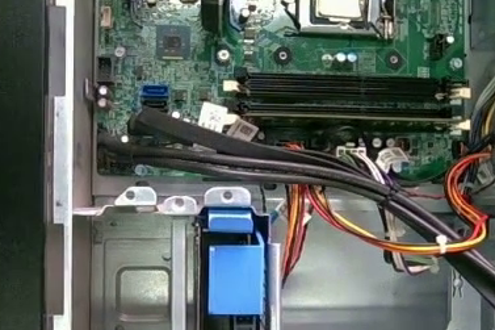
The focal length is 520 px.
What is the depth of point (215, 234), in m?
0.200
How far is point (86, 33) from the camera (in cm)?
31.6
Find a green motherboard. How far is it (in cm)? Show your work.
Position in the image: (328, 36)
Edges: (97, 28), (464, 28)
Size in the image = 464 - 97 = 367 px
Real size ≈ 24.5 cm
Depth = focal length × real size / size in the image = 520 × 24.5 / 367 = 34.7 cm
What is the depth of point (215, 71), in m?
0.339
